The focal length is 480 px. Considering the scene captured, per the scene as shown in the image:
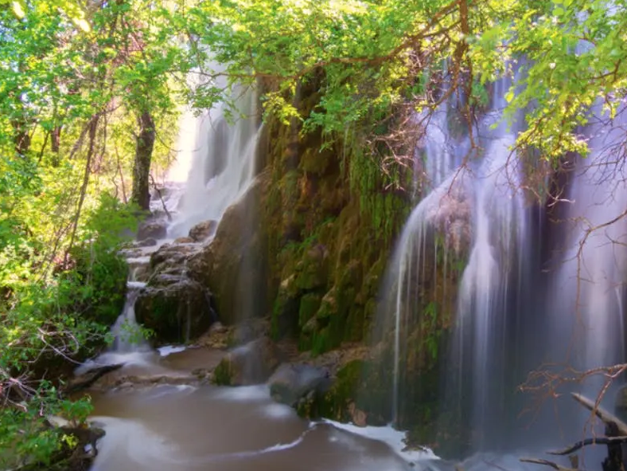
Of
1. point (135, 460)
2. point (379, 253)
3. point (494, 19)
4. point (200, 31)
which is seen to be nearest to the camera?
point (494, 19)

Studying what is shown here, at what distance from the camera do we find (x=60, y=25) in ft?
20.5

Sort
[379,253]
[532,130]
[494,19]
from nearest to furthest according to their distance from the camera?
[532,130]
[494,19]
[379,253]

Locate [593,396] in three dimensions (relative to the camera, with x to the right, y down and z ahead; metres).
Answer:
(4.58, 2.63, 7.41)

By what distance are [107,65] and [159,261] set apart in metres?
8.26

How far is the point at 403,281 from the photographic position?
27.4 feet

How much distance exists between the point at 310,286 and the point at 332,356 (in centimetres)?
166

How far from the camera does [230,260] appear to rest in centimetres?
1252

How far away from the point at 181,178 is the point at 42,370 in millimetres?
17883

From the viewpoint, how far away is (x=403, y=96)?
23.3ft

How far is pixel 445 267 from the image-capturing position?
7.98 meters

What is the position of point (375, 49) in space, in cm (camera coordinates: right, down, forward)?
(72, -212, 543)

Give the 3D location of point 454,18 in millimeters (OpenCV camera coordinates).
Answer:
(1528, -2334, 5005)

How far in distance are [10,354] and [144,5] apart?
451 centimetres

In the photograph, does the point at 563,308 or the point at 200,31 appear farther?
the point at 563,308

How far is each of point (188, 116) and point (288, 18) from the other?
1447cm

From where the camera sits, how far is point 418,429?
7.73 metres

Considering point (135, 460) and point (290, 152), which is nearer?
point (135, 460)

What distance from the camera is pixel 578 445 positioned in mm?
3927

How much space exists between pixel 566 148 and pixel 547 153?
0.86 m

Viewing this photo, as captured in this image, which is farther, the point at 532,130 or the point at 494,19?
the point at 494,19

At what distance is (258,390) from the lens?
31.8 feet

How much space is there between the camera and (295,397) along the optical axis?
353 inches
